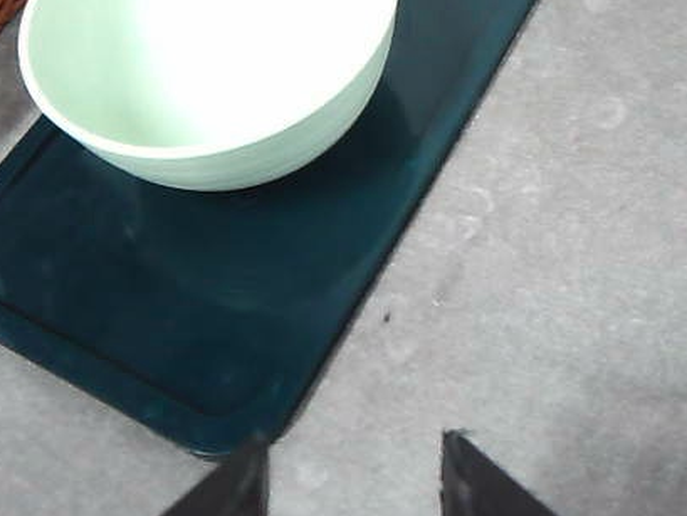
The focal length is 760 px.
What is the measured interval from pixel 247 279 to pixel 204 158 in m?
0.06

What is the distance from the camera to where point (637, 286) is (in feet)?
0.84

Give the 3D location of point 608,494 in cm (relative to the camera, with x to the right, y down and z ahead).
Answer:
(8.0, 7.1, 22.7)

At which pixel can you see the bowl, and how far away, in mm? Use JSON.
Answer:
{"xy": [210, 24], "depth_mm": 317}

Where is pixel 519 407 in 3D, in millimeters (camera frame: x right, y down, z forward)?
(57, 48, 243)

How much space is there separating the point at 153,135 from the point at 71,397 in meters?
0.10

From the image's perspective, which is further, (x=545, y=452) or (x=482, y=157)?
(x=482, y=157)

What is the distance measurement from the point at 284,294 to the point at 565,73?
0.14m

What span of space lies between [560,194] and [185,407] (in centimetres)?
15.2

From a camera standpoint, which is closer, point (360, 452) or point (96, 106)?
point (360, 452)

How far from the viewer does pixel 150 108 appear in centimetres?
30.3

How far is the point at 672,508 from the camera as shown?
0.22 meters

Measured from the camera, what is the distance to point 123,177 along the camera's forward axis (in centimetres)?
30.8

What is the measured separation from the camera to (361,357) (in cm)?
26.0

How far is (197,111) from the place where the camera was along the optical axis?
1.012 feet

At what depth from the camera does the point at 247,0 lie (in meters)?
0.32

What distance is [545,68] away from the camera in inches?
11.96

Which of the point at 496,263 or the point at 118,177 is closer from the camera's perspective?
the point at 496,263
